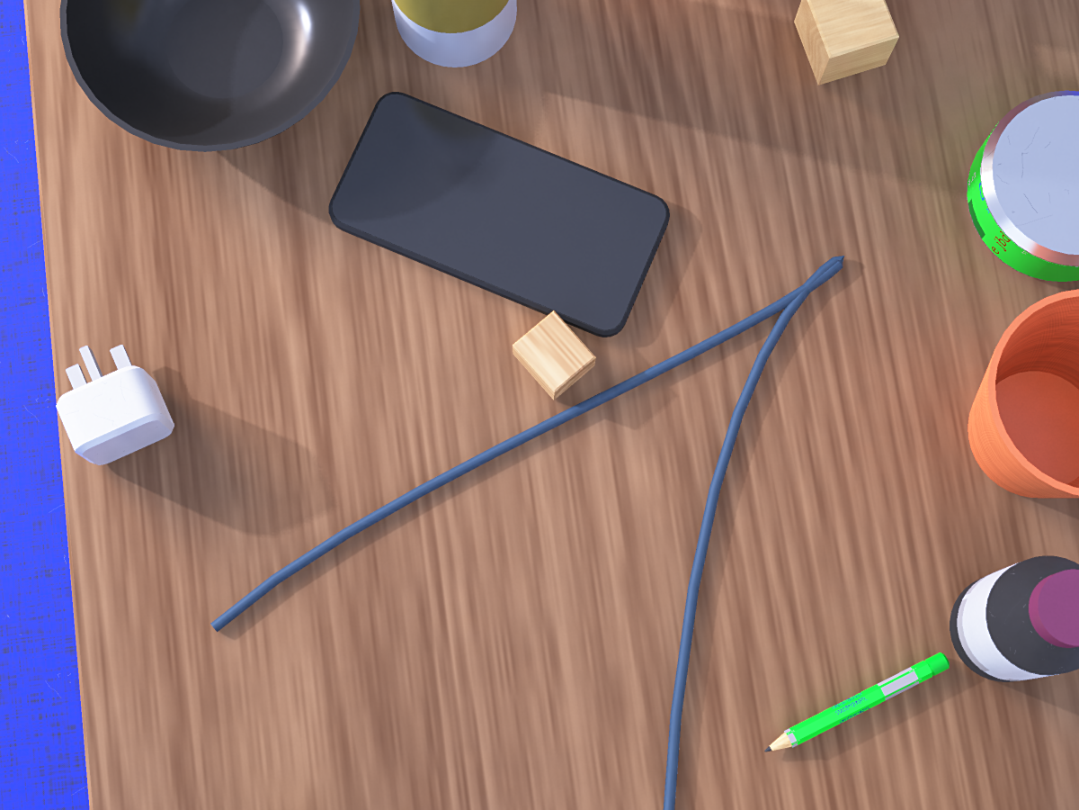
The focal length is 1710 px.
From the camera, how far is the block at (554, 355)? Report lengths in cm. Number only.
78.6
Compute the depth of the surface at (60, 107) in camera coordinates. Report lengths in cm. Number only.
83.0
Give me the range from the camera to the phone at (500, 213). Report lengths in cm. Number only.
81.0
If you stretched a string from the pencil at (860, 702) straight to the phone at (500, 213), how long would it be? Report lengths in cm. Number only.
27.9
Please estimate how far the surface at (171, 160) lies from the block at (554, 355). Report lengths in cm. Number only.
21.0
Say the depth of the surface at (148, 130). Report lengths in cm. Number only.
79.3
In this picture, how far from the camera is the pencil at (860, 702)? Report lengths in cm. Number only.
76.5
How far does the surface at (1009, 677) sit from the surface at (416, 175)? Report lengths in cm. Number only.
35.4
